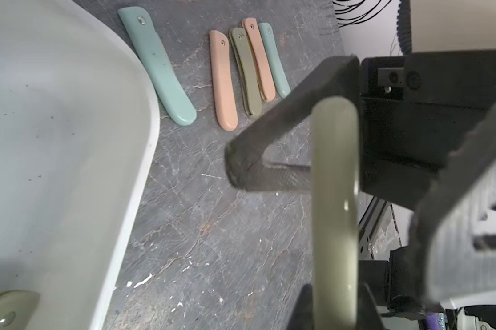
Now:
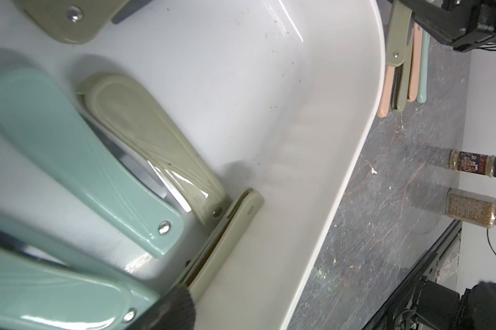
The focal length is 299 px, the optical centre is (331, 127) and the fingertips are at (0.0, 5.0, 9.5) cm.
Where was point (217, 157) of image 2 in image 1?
out of view
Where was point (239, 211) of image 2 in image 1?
out of view
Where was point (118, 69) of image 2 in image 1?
out of view
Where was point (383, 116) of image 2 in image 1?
[232, 128]
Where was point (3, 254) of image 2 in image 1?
out of view
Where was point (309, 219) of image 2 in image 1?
[87, 293]
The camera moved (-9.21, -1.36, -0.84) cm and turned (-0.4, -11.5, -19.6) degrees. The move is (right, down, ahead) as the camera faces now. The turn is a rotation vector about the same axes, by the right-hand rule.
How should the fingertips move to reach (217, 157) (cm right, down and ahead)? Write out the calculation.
In image 1: out of view, so can't triangulate
Depth ≈ 18.0 cm
Right of the camera = (x − centre x) × depth ÷ focal length = (217 − 331) × 18.0 ÷ 299 = -6.9 cm
Down from the camera = (y − centre y) × depth ÷ focal length = (157 − 127) × 18.0 ÷ 299 = 1.8 cm
Offset = (right, down, depth) − fingertips = (-6.9, 1.8, 18.0) − (0.0, 5.0, 9.5) = (-6.9, -3.2, 8.5) cm
Between the fingers? no
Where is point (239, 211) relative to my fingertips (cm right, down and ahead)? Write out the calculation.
In image 1: out of view, so can't triangulate
Depth ≈ 17.1 cm
Right of the camera ≈ -5.2 cm
Down from the camera ≈ 4.5 cm
Offset = (right, down, depth) − fingertips = (-5.2, 4.5, 17.1) − (0.0, 5.0, 9.5) = (-5.2, -0.5, 7.6) cm
Between the fingers? no
